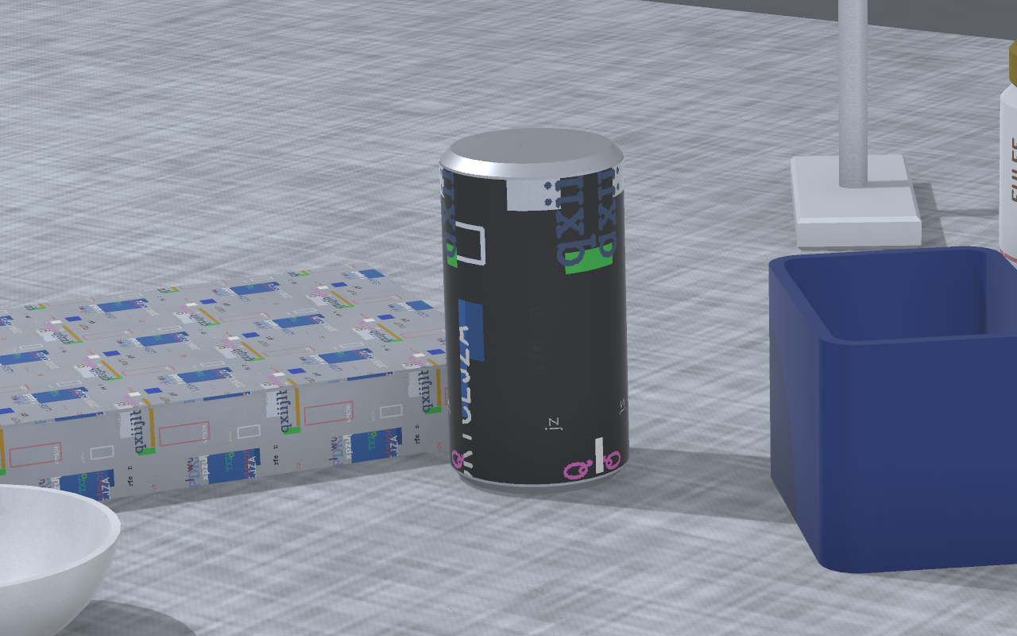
How far from the camera would you say the bin at (896, 409) is? Round it. Reply in plain English.
Measured from the camera, the bin at (896, 409) is 1.2m away.
depth from camera for the can at (535, 309)
Round it. Reply in plain English.
The camera is separated from the can at (535, 309) by 1.3m.
Distance of the point at (586, 478) from the lens? Round it. Reply in plain English.
By my estimate, the point at (586, 478) is 1.3m from the camera.
What is the distance between the camera and the point at (631, 403)? Round it. Reply in plain English.
The point at (631, 403) sits 1.4m from the camera.
Is the point at (624, 32) less than 3m away from where the picture was taken?
Yes
How far into the scene is the point at (861, 307), counting from the camera? Round it. Reply in plain English.
The point at (861, 307) has a depth from the camera of 1.3m.
